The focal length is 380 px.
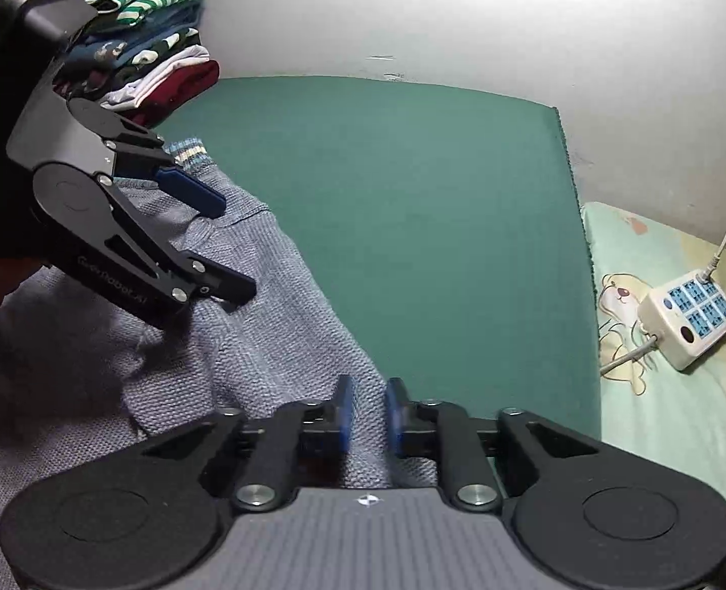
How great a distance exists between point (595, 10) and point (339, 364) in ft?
1.717

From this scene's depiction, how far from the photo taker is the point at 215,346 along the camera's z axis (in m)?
0.146

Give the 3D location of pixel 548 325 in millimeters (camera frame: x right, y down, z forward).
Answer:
(108, 18, 200)

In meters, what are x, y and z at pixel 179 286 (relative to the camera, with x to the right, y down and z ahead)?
(-0.079, -0.004, 0.149)

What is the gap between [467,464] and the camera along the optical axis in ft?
0.221

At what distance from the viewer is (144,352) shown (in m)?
0.150

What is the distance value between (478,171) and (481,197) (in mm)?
40

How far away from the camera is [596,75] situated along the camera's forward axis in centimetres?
37.5

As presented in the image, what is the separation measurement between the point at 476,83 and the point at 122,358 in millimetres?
517

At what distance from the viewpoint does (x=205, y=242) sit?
0.234 metres

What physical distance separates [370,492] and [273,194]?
0.856 ft

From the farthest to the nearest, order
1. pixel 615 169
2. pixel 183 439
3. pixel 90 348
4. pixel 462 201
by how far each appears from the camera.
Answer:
1. pixel 615 169
2. pixel 462 201
3. pixel 90 348
4. pixel 183 439

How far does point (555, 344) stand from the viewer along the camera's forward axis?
0.192 meters

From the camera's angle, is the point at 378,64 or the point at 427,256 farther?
the point at 378,64

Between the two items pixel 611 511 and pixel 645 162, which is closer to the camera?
pixel 611 511

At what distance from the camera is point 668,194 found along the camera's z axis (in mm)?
449

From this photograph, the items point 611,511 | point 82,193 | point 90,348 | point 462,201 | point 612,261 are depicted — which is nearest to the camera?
point 611,511

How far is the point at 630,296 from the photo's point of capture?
1.219 feet

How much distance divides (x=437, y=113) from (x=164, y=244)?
13.69 inches

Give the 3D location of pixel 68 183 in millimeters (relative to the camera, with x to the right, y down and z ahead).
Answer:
(-122, -46, 115)

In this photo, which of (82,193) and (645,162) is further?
(645,162)

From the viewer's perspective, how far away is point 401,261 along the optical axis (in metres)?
0.233

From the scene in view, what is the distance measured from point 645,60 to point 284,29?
520 mm
